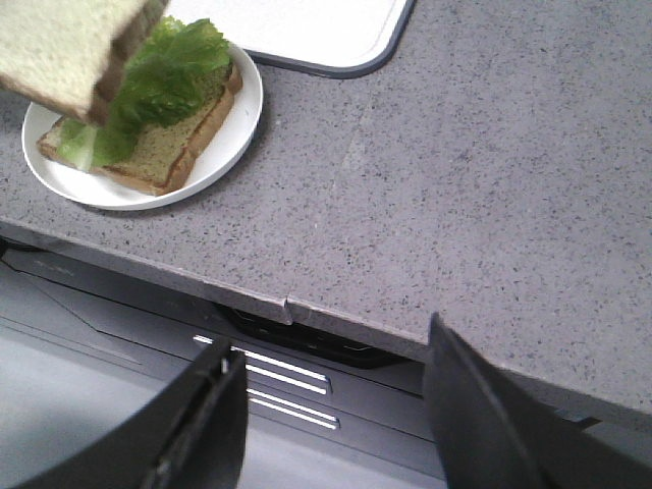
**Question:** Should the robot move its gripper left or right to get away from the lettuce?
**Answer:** right

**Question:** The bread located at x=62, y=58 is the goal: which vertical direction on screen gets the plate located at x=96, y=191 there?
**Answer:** up

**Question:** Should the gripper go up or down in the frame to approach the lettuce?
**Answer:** up

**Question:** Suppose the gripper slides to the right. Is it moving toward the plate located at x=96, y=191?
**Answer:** no

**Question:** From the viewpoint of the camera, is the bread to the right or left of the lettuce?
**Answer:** left

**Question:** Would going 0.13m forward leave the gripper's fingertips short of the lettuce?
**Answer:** yes

